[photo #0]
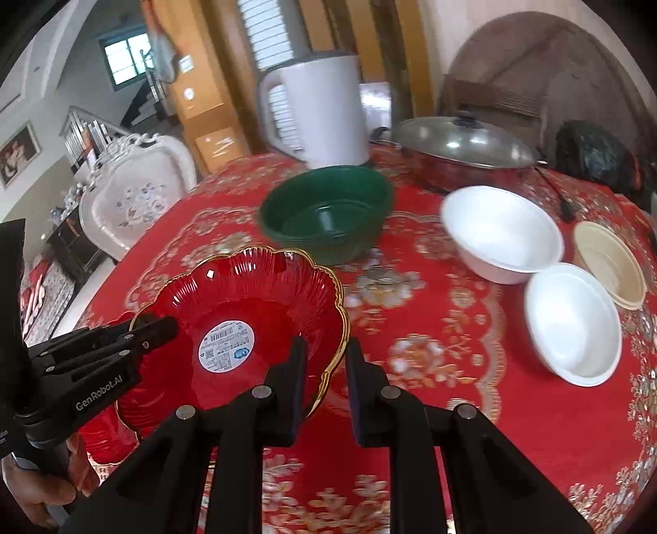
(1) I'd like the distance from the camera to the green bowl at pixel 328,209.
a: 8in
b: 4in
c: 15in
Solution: c
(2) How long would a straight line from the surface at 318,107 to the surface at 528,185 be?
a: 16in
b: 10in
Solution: a
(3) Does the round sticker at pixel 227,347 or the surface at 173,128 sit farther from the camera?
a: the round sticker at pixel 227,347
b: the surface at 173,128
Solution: b
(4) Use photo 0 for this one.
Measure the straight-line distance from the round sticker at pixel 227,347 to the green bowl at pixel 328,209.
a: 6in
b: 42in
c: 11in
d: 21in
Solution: c
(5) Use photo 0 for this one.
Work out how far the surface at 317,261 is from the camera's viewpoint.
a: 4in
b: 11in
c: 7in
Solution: b
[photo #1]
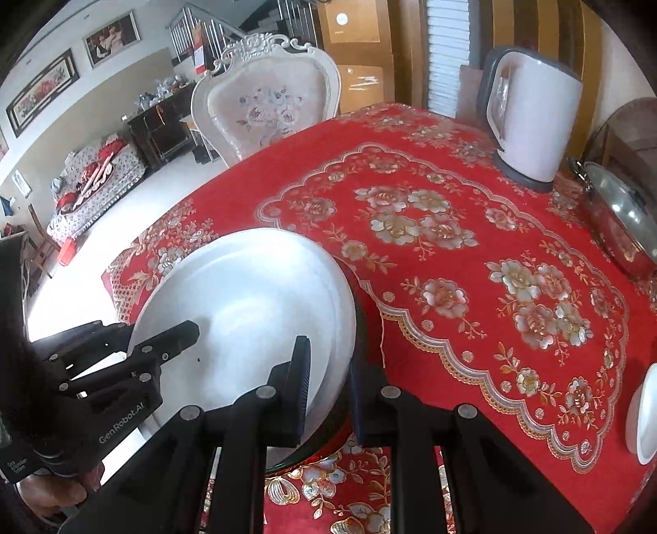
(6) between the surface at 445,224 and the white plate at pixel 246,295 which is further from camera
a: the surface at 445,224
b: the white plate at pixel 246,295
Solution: a
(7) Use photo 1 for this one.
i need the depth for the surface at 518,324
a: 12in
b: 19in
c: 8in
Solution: c
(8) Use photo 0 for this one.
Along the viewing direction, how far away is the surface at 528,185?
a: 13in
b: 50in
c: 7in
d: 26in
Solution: a
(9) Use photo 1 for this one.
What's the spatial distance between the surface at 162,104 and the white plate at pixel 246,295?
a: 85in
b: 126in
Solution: b
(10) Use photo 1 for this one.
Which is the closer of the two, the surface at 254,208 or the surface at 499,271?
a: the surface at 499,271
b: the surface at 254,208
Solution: a
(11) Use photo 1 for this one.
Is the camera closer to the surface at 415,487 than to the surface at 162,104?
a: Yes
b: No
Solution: a
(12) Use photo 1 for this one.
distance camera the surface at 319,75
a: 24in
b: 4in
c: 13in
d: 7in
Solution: a
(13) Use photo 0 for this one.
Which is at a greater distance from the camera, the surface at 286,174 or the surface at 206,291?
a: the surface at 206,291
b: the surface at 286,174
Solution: b
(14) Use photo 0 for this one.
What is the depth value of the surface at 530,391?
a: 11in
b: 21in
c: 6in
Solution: c
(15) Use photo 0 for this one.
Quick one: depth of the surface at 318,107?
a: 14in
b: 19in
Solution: a
